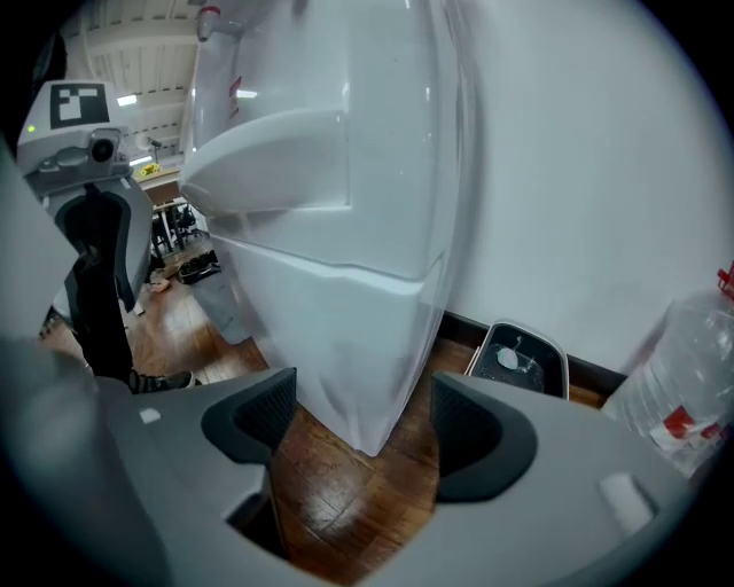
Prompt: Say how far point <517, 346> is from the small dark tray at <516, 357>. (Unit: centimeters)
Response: Approx. 2.1 cm

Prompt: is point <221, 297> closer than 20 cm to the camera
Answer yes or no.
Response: No

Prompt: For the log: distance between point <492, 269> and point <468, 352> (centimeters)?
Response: Approx. 21.0 cm

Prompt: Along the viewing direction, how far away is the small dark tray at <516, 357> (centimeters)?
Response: Approx. 27.4 cm

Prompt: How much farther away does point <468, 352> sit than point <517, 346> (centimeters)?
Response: Approx. 9.8 cm

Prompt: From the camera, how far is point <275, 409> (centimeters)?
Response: Approx. 6.3 cm

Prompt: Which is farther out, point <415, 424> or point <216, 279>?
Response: Point <216, 279>

